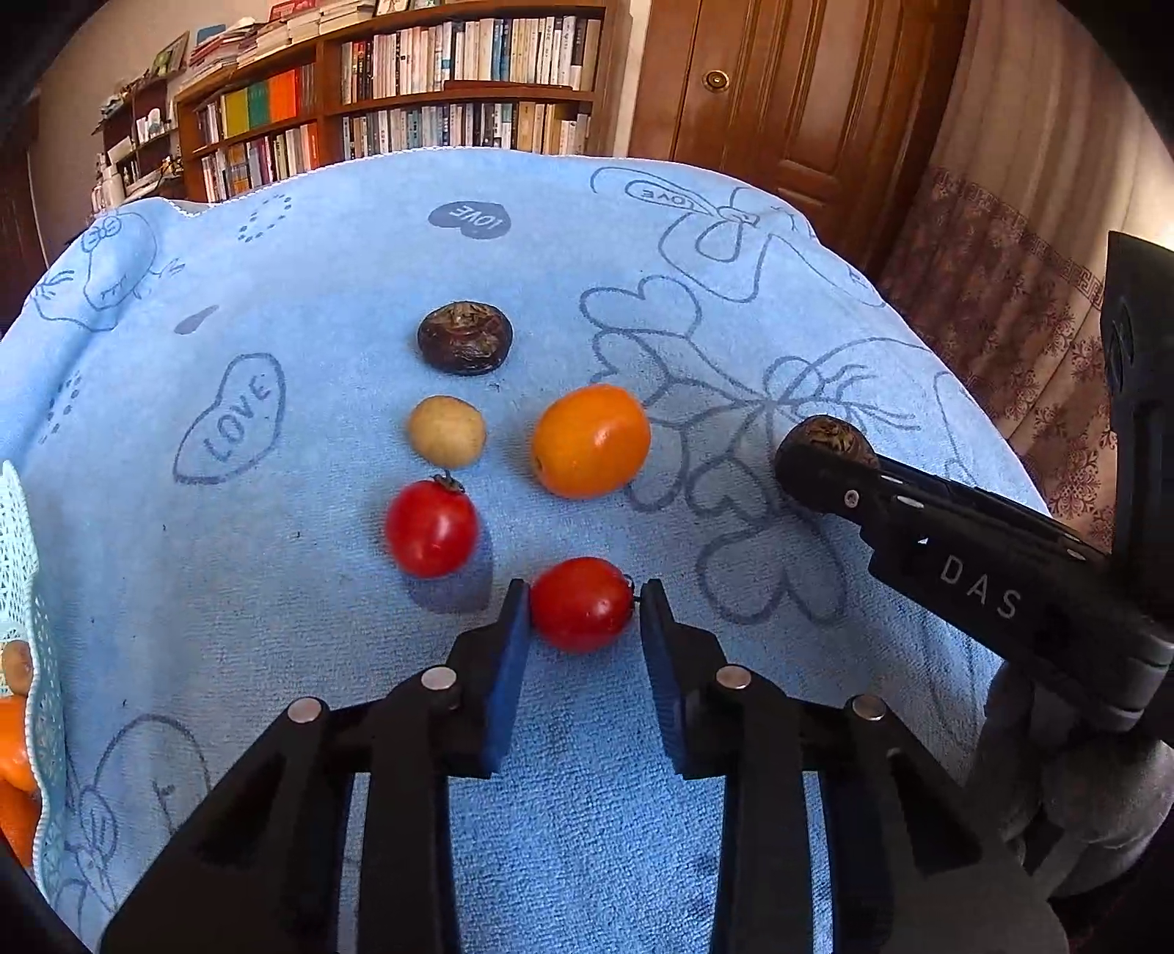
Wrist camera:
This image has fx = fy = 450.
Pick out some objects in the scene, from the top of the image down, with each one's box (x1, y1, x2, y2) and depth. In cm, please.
orange fruit: [531, 383, 651, 499]; 14.0 cm
small beige round fruit: [406, 396, 486, 470]; 14.7 cm

